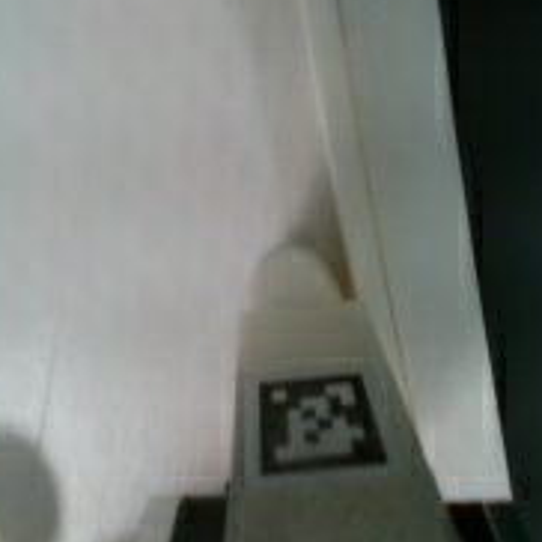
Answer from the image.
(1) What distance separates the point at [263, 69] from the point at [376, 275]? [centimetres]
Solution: 4.5
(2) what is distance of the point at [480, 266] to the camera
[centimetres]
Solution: 14.1
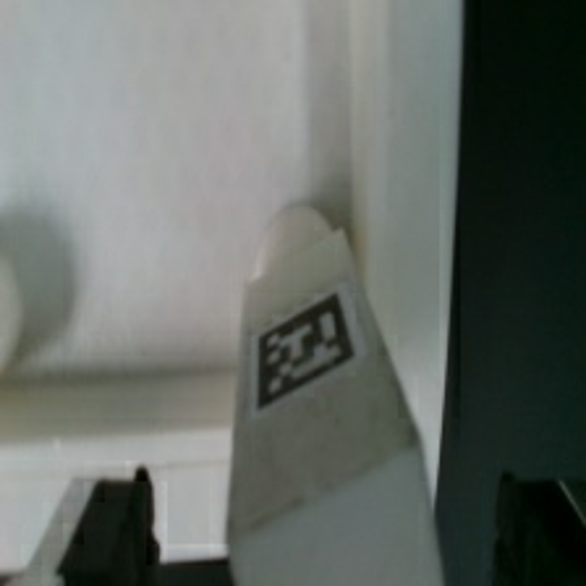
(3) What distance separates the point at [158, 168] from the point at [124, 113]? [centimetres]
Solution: 1.4
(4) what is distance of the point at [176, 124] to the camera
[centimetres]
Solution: 13.8
